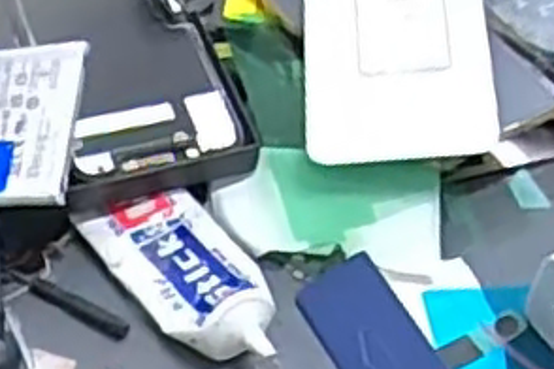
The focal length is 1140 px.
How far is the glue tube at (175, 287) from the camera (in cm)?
43.4
